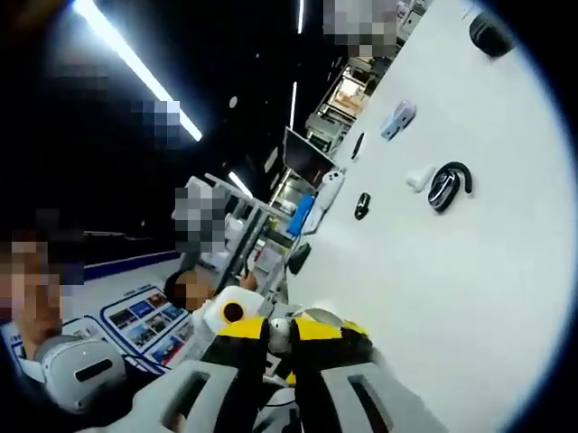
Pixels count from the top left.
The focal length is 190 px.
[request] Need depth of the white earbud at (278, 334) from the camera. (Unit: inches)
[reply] Roughly 4.3 in.
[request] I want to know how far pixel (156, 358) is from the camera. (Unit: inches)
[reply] Roughly 37.1 in.
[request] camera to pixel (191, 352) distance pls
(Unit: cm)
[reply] Roughly 120.4 cm.
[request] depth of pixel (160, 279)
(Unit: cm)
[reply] Roughly 206.5 cm.
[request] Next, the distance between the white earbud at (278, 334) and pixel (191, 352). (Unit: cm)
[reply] Roughly 163.3 cm.
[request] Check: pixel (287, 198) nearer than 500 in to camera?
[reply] Yes.
